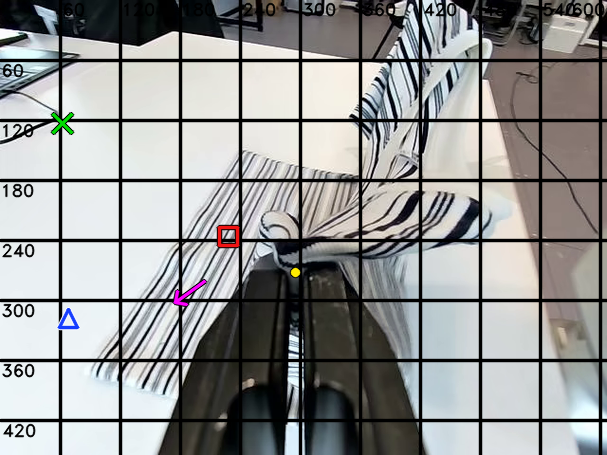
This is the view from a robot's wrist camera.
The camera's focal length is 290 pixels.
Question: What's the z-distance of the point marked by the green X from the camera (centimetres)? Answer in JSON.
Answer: {"value_cm": 46.1}

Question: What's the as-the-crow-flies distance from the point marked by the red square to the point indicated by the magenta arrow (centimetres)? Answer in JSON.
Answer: {"value_cm": 9.2}

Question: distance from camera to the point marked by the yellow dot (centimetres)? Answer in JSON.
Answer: {"value_cm": 7.6}

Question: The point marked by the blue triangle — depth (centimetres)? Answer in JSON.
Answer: {"value_cm": 25.8}

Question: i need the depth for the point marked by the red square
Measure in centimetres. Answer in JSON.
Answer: {"value_cm": 32.6}

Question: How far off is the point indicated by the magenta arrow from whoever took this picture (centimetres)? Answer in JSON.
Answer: {"value_cm": 26.9}

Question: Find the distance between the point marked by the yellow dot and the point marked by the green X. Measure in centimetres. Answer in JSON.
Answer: {"value_cm": 58.4}

